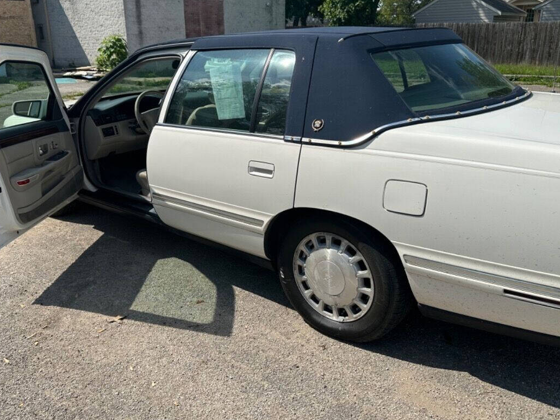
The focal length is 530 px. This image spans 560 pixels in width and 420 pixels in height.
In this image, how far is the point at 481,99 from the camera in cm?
322

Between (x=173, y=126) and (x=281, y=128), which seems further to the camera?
(x=173, y=126)

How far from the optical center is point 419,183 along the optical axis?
2571 millimetres

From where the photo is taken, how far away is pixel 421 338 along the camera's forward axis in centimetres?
328

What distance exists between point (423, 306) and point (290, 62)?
1.58m

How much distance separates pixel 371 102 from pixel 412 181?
20.2 inches

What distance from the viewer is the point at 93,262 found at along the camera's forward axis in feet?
14.2

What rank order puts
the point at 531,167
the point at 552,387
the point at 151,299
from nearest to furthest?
the point at 531,167, the point at 552,387, the point at 151,299

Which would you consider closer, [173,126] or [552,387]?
[552,387]

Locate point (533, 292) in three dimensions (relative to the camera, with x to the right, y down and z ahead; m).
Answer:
(1.11, 0.36, 2.40)

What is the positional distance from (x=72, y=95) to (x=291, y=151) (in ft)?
48.1

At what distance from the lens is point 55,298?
12.3 ft

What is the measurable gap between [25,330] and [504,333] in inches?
111

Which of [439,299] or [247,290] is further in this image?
[247,290]

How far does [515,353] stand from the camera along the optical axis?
312 centimetres

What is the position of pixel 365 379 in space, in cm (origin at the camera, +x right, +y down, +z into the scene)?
(46, 91, 290)

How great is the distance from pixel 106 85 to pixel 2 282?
1770mm

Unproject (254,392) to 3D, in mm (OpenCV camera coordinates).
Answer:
(-137, 955, 2791)

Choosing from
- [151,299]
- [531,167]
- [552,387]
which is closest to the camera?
[531,167]

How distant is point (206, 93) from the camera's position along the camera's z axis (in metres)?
3.60

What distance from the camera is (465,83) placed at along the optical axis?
10.9ft

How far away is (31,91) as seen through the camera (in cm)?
433

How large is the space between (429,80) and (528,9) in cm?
3713
